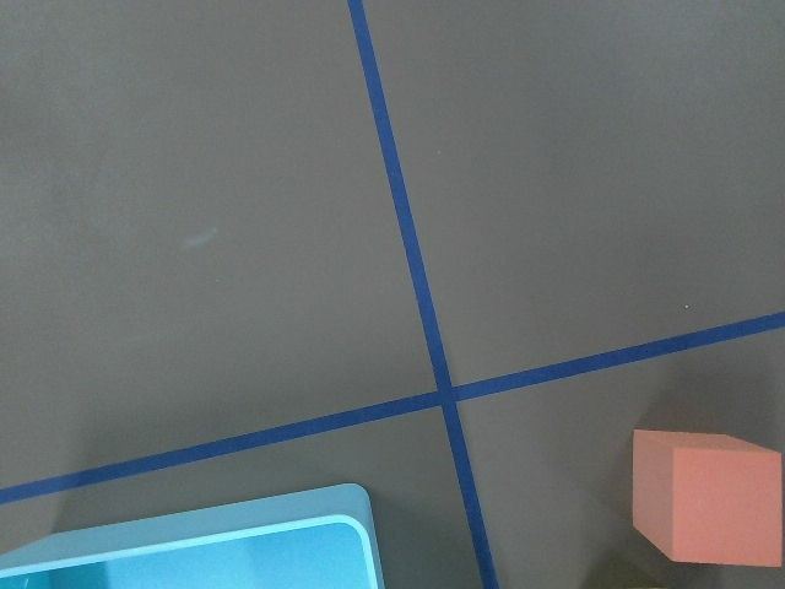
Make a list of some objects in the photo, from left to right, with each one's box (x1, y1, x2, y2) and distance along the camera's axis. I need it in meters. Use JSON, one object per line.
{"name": "light blue plastic bin", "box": [0, 485, 384, 589], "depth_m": 0.380}
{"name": "pink cube block", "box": [633, 429, 783, 567], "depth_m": 0.315}

